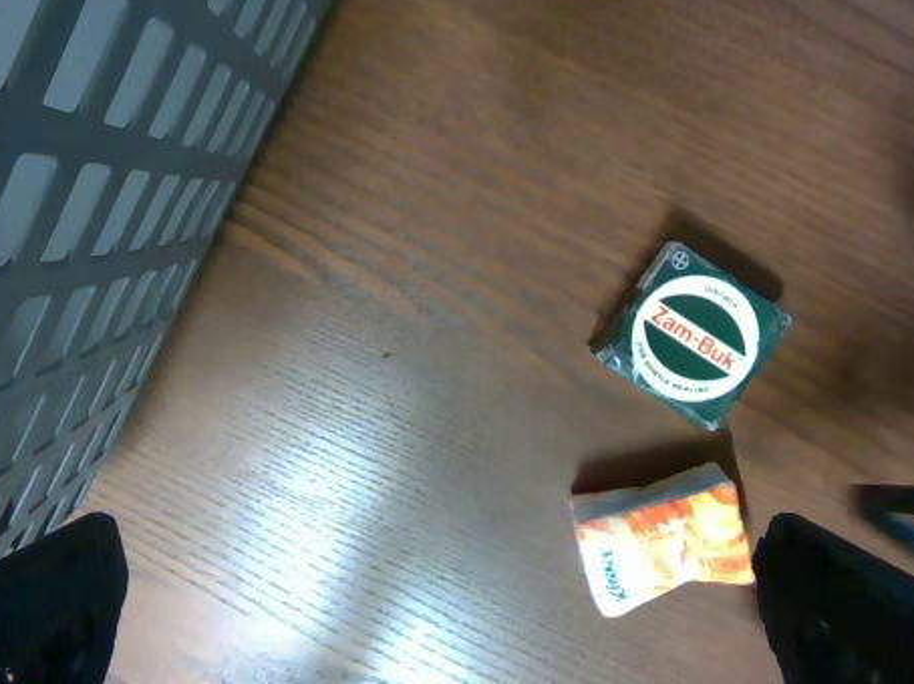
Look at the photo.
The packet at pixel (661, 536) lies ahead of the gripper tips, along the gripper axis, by 14.7 cm.
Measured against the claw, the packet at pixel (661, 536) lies right.
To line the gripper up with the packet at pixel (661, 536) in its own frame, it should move 10.1 cm right and 13.9 cm down.
